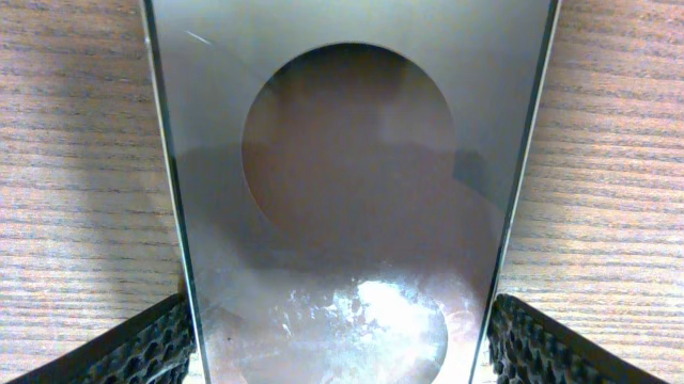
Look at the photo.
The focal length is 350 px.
Is the fingertip distance to the phone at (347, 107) shorter than 3 cm? Reply YES or NO.
=> NO
